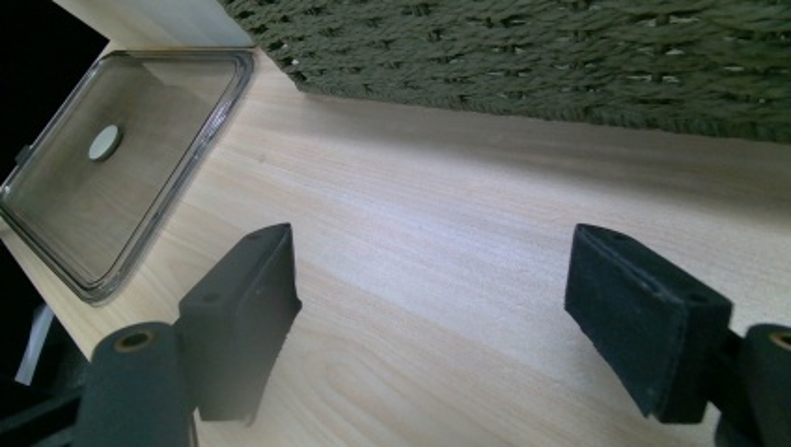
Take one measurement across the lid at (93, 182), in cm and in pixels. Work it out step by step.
Physical span: about 20.3 cm
Edges: (45, 259), (175, 53)
Span in pixels = sqrt((175 - 45)^2 + (259 - 53)^2) = 244 px
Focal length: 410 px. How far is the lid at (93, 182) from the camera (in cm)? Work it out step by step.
Distance = focal length * physical span / span in pixels = 410 * 20.3 / 244 = 34.1 cm
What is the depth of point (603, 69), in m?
0.125
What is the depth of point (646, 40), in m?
0.110
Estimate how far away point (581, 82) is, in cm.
13.4
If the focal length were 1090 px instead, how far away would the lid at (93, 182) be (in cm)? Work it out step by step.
Distance = focal length * physical span / span in pixels = 1090 * 20.3 / 244 = 90.7 cm
